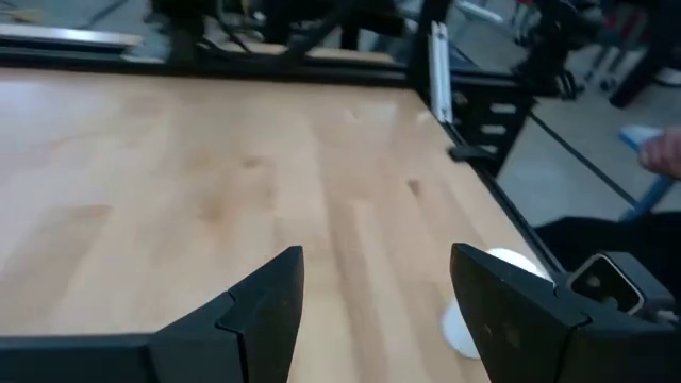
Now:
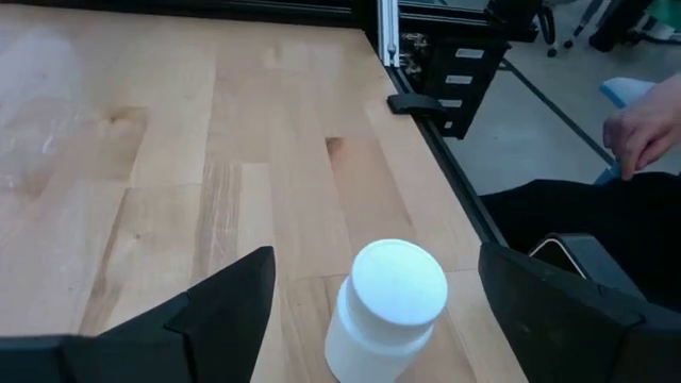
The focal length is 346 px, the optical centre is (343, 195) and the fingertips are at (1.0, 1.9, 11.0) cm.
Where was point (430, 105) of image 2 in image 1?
[482, 155]
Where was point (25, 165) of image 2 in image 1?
[200, 199]
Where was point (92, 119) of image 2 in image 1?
[233, 166]
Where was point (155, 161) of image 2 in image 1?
[288, 197]
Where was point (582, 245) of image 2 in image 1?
[624, 261]
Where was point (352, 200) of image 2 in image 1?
[437, 228]
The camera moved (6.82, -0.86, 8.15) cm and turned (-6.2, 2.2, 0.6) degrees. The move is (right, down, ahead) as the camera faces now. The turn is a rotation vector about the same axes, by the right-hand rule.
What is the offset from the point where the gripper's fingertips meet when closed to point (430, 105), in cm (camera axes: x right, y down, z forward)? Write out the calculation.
In image 1: (482, 155)
Lens distortion: small
Corrected for the turn = (482, 155) rotated by (6.2, -2.2, -0.6) degrees = (469, 116)
Parallax in x = 469 - 430 = 39 px
Pixels from centre = 469 - 343 = 126 px
Depth = (focal length * move right - pixels from centre * move ahead) / parallax = (346 * 6.82 - 126 * 8.15) / 39 = (2359.72 - 1026.9) / 39 = 1332.82 / 39 = 34.2 cm
Right of the camera = (x - centre x) * depth / focal length = (430 - 343) * 34.2 / 346 = 8.6 cm
Down from the camera = (y - centre y) * depth / focal length = (105 - 195) * 34.2 / 346 = -8.9 cm
Offset = (right, down, depth) - fingertips = (8.6, -8.9, 34.2) - (1.0, 1.9, 11.0) = (7.6, -10.8, 23.2) cm
Would the fingertips close on that exact spot? no
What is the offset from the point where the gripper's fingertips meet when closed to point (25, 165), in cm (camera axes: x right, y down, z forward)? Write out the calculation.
In image 1: (200, 199)
Lens distortion: small
Corrected for the turn = (200, 199) rotated by (6.2, -2.2, -0.6) degrees = (183, 163)
Parallax in x = 183 - 25 = 158 px
Pixels from centre = 183 - 343 = -160 px
Depth = (focal length * move right - pixels from centre * move ahead) / parallax = (346 * 6.82 - (-160) * 8.15) / 158 = (2359.72 - (-1304)) / 158 = 3663.72 / 158 = 23.2 cm
Right of the camera ~ -21.7 cm
Down from the camera ~ -2.0 cm
Offset = (right, down, depth) - fingertips = (-21.7, -2.0, 23.2) - (1.0, 1.9, 11.0) = (-22.7, -3.9, 12.2) cm
Would the fingertips close on that exact spot? no
